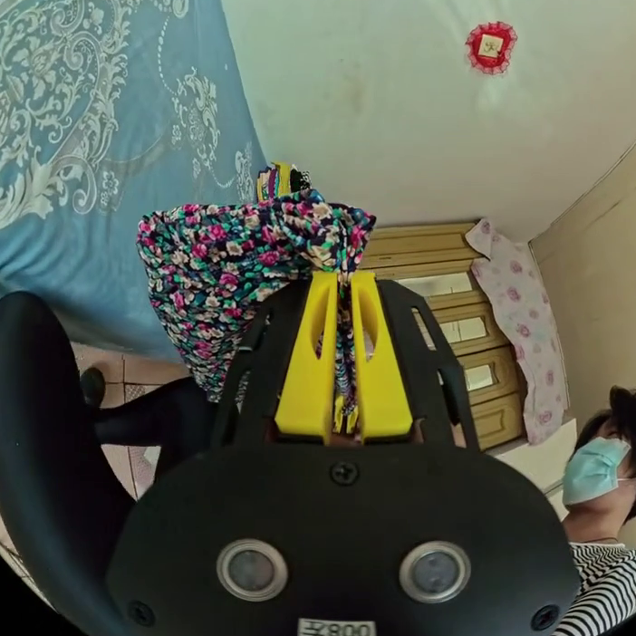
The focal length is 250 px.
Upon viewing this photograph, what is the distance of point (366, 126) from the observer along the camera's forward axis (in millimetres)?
1169

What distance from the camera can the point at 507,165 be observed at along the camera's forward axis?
54.24 inches

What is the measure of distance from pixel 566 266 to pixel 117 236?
11.458 ft

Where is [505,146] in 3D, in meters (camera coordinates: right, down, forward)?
(1.315, -1.179, 1.213)

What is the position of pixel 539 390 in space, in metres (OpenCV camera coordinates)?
(1.928, 0.733, 1.695)

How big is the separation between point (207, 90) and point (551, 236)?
3.511m

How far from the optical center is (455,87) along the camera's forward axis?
0.871 metres

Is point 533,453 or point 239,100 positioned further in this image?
point 533,453

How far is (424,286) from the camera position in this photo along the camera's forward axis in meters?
2.049

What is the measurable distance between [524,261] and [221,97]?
2943mm

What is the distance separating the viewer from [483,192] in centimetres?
168.8

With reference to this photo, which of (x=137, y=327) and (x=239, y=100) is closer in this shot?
(x=137, y=327)

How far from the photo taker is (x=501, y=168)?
1.413 m

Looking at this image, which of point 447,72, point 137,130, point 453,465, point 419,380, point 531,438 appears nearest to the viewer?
point 453,465

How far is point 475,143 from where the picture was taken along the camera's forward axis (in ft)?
4.035

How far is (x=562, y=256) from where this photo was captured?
198.1 centimetres

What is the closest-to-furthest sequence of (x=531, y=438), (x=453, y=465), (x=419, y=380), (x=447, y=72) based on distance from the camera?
(x=453, y=465) → (x=419, y=380) → (x=447, y=72) → (x=531, y=438)

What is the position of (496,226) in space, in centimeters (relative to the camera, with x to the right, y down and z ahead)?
(190.0, -92.3, 216.8)

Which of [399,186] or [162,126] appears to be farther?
[399,186]

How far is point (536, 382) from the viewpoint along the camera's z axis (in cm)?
171.4

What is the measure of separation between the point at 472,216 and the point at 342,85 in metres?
1.774

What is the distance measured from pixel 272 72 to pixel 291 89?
133mm

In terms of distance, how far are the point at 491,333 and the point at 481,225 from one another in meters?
1.066
